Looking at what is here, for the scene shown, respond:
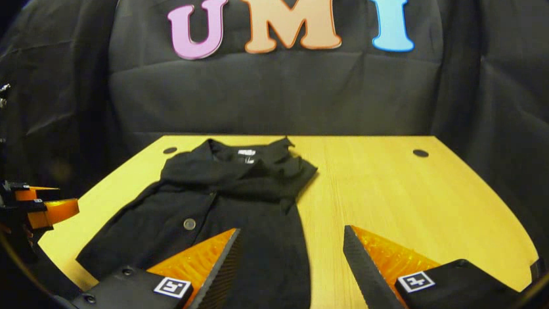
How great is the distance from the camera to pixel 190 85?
82.1 cm

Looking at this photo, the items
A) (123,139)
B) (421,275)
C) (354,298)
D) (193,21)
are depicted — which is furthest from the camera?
(123,139)

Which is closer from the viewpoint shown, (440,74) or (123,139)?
(440,74)

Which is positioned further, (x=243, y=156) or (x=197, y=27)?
(x=197, y=27)

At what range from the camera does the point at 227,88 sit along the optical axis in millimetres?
803

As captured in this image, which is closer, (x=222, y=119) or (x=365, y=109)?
(x=365, y=109)

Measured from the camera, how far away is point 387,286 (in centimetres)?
6.7

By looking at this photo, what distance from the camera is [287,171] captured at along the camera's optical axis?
18.43 inches

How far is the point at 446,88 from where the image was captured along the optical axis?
0.615 meters

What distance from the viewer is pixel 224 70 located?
2.532 feet

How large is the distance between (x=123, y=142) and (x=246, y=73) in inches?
33.72

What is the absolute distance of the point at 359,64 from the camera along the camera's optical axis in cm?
66.8

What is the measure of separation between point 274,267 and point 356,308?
0.130 meters

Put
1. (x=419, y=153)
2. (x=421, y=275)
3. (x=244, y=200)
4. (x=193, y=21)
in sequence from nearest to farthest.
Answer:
(x=421, y=275) < (x=244, y=200) < (x=419, y=153) < (x=193, y=21)

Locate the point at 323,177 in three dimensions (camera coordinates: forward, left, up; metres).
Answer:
(0.477, -0.111, -0.057)

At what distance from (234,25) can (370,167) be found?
728 mm

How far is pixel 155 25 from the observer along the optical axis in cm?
70.4

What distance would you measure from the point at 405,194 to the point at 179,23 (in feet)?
3.414

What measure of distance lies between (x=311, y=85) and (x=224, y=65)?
1.133 ft

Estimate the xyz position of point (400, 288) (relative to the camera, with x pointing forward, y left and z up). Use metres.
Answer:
(0.061, -0.051, -0.062)

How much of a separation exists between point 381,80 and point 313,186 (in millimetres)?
538

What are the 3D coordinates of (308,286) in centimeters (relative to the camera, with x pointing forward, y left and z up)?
(22.5, -4.2, -19.0)

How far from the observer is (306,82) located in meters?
0.739
